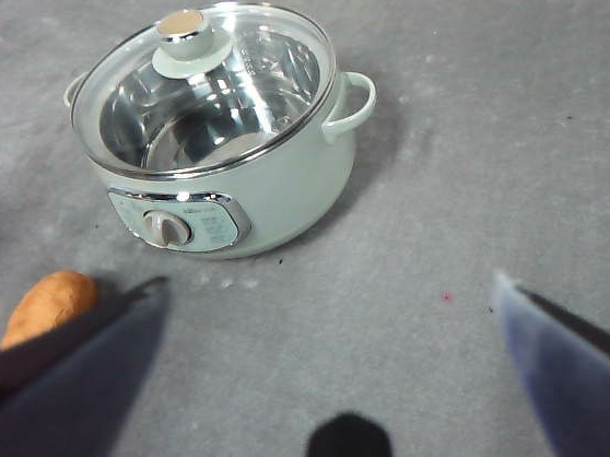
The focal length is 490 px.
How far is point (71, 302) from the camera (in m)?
0.42
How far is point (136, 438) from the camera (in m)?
0.39
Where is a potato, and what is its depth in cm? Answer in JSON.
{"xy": [66, 293], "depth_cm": 42.7}
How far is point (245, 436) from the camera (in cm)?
37.5
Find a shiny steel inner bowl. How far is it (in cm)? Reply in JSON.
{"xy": [163, 124], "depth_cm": 53.1}
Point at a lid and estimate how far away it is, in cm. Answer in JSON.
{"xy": [216, 82], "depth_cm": 53.0}
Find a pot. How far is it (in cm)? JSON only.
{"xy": [216, 120], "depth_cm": 55.9}
